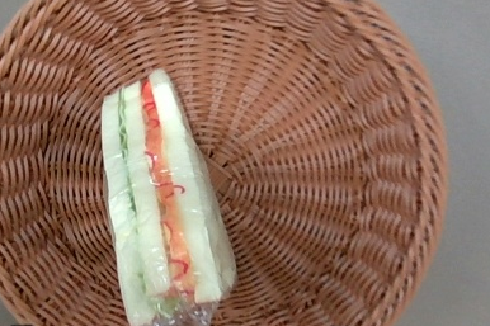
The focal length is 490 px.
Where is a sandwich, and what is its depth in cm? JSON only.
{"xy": [165, 216], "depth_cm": 25.0}
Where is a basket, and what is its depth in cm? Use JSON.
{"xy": [347, 118], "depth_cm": 32.6}
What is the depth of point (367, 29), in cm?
26.6
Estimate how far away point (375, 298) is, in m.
0.311
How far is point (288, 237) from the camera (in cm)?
34.0
